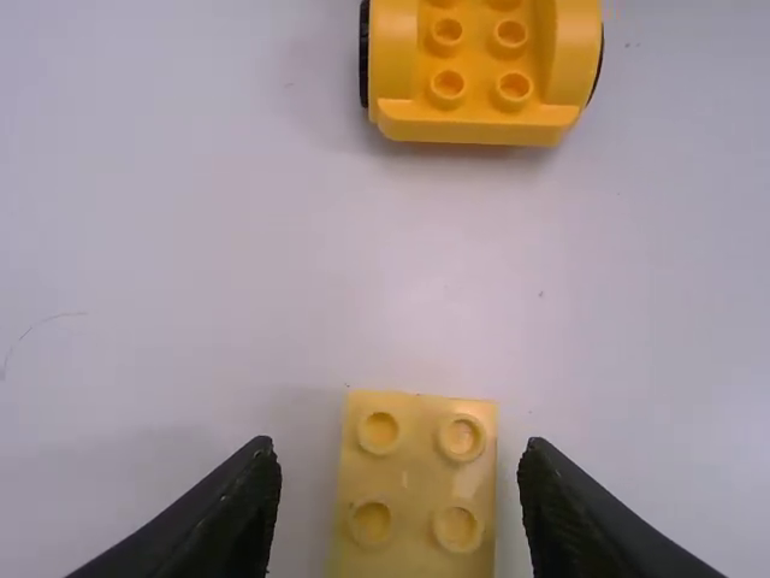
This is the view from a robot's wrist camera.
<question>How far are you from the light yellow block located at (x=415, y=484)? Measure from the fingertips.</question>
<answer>5 millimetres</answer>
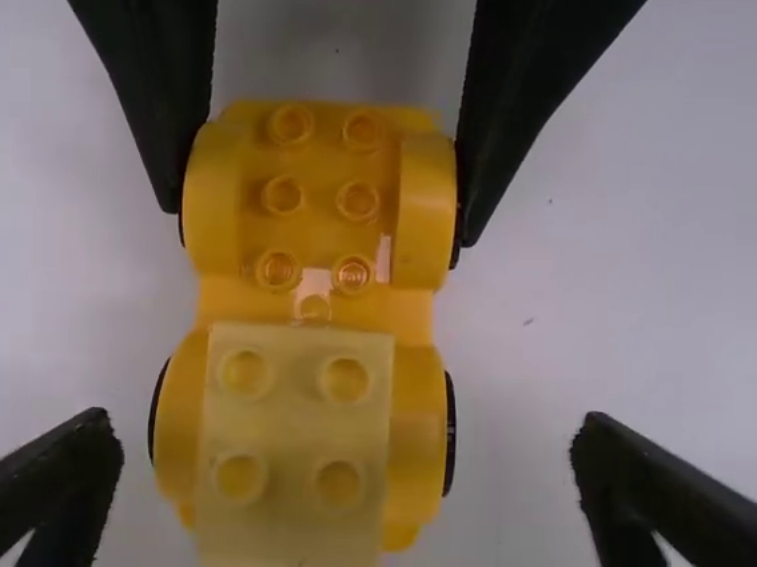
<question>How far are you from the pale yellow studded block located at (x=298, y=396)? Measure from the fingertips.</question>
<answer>13 millimetres</answer>
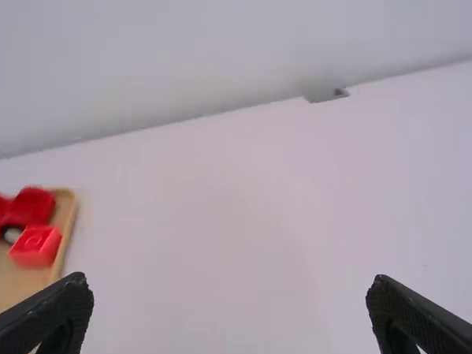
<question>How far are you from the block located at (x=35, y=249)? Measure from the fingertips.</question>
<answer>251 millimetres</answer>
